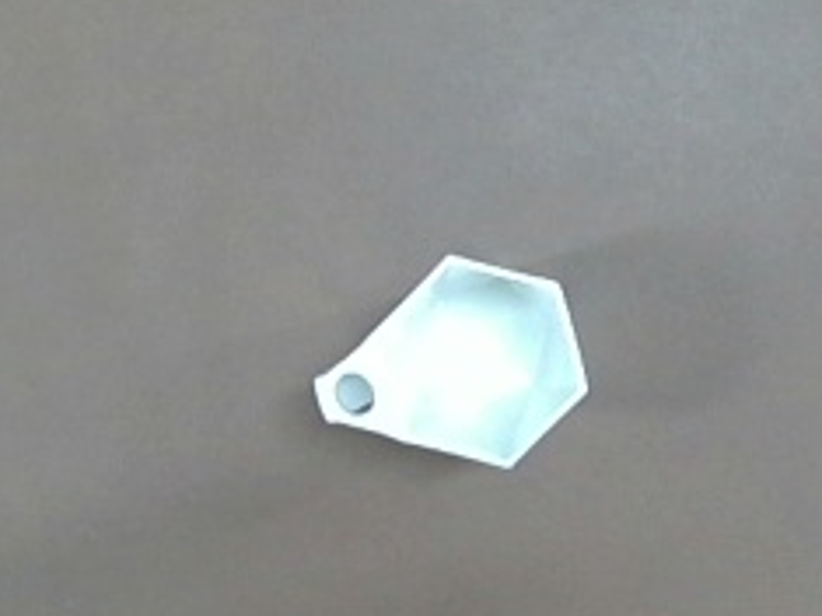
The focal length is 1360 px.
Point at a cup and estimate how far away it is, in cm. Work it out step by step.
Pixel: (463, 372)
Opposite edges: (396, 439), (557, 288)
Size in pixels = √((557 − 396)² + (439 − 288)²) = 221 px
Physical size ≈ 9.6 cm
Depth = focal length × physical size ÷ size in pixels = 1360 × 9.6 ÷ 221 = 59.1 cm
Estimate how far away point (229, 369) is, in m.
0.640
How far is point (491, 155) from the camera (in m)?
0.623
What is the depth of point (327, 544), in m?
0.655
